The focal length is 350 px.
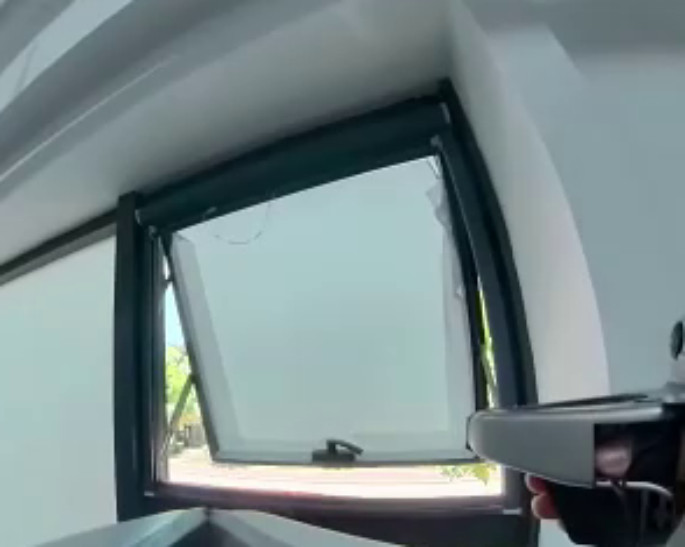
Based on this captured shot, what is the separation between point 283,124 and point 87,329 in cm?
95.0

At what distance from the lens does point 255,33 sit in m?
0.616

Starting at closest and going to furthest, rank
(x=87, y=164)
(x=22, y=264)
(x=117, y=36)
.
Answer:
(x=117, y=36) → (x=87, y=164) → (x=22, y=264)

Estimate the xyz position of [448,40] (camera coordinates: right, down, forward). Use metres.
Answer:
(0.242, -0.474, 0.710)

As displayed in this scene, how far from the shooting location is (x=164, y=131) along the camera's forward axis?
2.520 feet

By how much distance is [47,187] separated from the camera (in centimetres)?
79.2

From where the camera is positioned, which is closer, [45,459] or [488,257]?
[488,257]

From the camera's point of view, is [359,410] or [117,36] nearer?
[117,36]

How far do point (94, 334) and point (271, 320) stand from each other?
0.649 meters

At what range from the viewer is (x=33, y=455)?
3.052ft

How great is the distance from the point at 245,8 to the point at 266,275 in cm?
66.5

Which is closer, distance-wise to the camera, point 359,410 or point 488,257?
point 488,257

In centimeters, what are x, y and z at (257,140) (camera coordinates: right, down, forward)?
(-20.6, -35.5, 90.1)

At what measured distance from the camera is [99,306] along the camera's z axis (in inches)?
39.98

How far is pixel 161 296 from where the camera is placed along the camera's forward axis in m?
0.935

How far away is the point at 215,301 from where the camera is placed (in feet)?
3.359

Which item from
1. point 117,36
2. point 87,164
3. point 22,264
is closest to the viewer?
point 117,36

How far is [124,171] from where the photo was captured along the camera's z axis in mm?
856

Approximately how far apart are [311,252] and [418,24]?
1.932 ft

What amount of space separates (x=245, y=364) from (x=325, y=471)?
0.398 metres

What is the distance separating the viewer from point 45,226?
3.188ft

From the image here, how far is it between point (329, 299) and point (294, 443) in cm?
44.8

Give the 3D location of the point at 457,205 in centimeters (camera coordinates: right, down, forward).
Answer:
(27.5, -16.0, 88.2)
